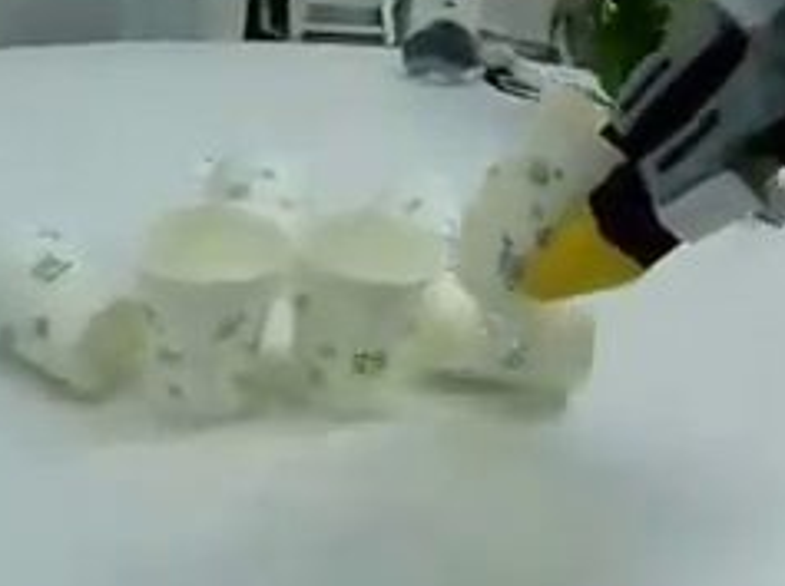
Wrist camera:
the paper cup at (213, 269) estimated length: 10.3 cm
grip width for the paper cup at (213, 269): 5.7 cm
